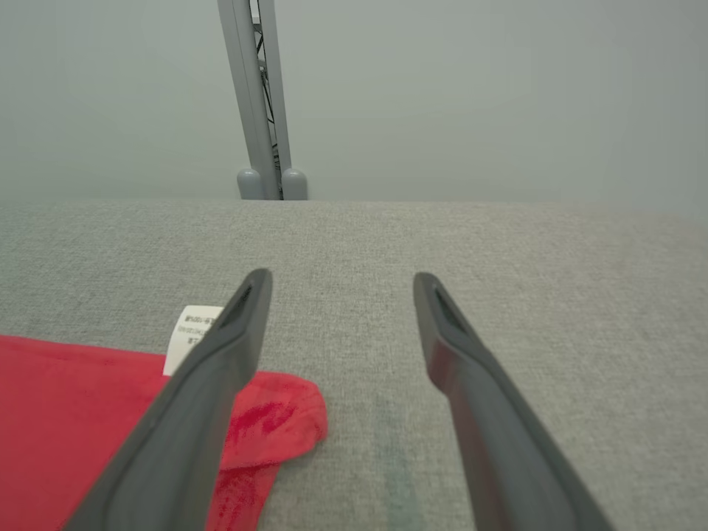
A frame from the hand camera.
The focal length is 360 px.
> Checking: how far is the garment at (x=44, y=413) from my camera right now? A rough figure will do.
Roughly 0.14 m
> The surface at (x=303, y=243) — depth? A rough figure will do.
Roughly 0.24 m
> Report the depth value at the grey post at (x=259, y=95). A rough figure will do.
Roughly 0.48 m
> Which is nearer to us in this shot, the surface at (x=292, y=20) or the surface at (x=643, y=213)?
The surface at (x=643, y=213)
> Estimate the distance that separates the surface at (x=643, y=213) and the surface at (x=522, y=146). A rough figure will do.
Roughly 0.26 m
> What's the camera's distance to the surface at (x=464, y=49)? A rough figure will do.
Roughly 0.43 m
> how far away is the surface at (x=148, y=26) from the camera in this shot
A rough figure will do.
Roughly 0.42 m
